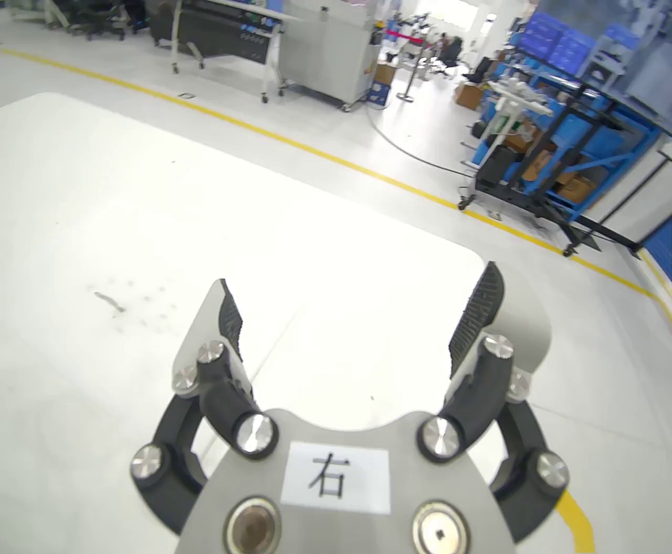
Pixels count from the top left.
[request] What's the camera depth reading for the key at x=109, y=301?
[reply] 0.26 meters
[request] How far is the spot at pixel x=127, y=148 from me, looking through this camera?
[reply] 0.44 meters
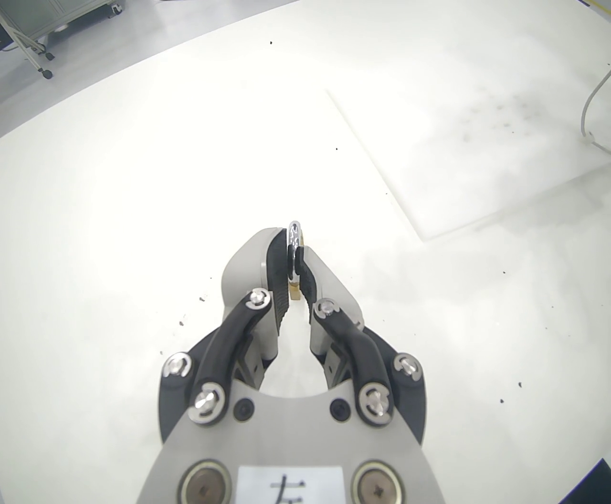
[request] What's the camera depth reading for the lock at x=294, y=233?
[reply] 0.13 meters
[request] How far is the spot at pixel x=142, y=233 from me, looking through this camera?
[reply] 0.20 meters
